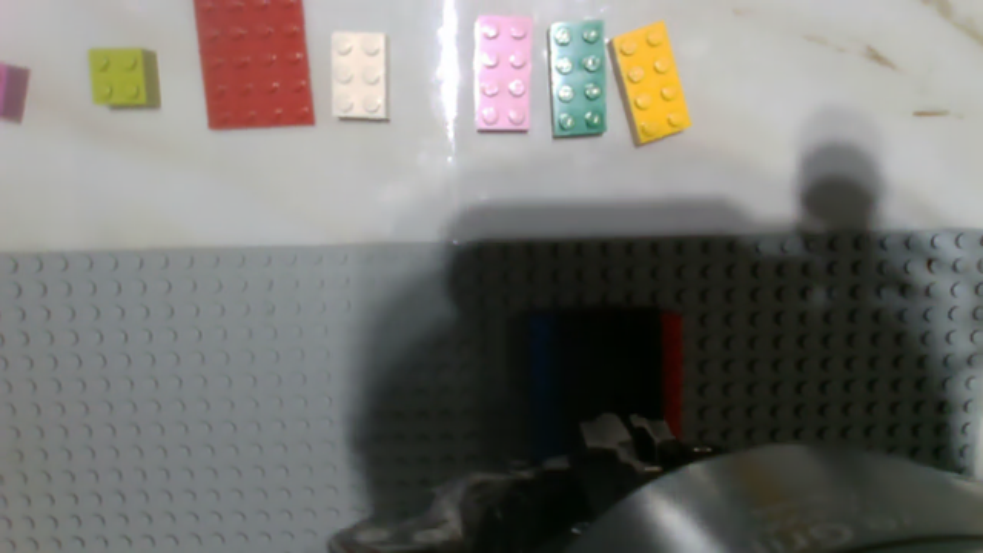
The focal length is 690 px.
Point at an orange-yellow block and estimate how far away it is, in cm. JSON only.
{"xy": [639, 48], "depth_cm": 20.8}
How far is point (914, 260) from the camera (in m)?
0.225
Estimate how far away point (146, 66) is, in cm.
20.8
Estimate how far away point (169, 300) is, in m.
0.224
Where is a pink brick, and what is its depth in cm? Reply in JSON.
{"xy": [503, 33], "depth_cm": 20.7}
